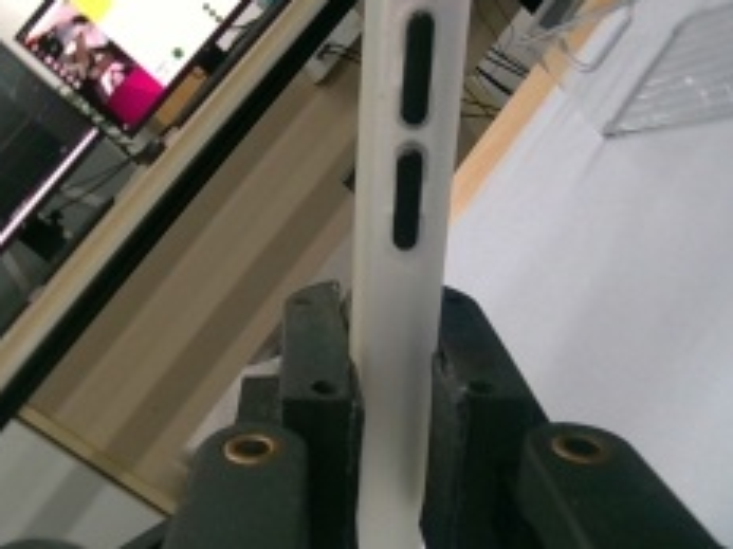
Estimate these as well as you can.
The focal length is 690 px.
Between point column 17, row 493 and the case @ column 391, row 239, the object deeper in the scene is point column 17, row 493.
Point column 17, row 7 appears at a camera distance of 2.01 m.
Between point column 185, row 268 and point column 106, row 185, the object deeper in the scene is point column 106, row 185.
The 3D distance between point column 17, row 493 and the case @ column 391, row 239 comes to 1.43 m.
The distance between the lens and point column 141, row 30 is 1.68 m.
Between point column 226, row 382 and point column 258, row 93, the one that lies farther from the camera is point column 226, row 382.
